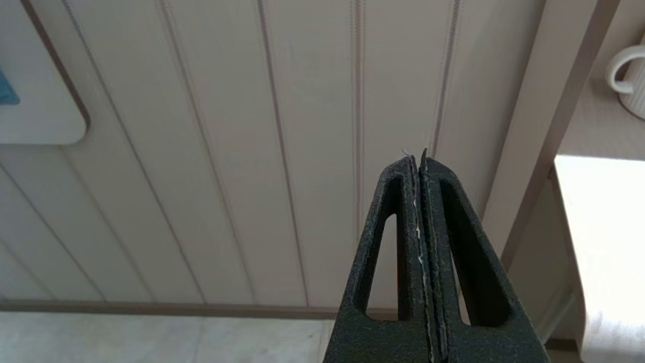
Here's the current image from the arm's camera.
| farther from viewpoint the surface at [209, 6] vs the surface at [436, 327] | the surface at [209, 6] |
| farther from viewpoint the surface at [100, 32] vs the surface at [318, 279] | the surface at [318, 279] |
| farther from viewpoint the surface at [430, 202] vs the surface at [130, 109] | the surface at [130, 109] |
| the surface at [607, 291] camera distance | 39 centimetres |
